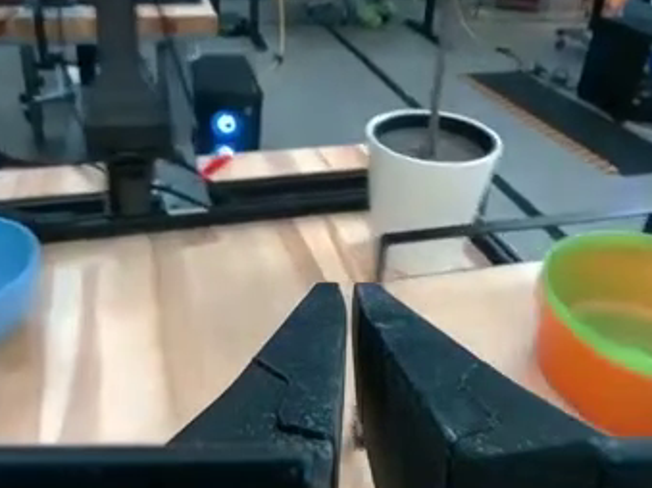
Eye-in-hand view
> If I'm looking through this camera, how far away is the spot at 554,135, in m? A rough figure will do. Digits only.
3.36
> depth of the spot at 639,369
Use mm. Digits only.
273
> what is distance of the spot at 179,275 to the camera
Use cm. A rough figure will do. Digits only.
63
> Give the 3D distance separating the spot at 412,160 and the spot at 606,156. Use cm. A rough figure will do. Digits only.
291
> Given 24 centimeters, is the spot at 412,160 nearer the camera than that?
no
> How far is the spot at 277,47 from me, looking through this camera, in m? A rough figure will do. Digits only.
4.52
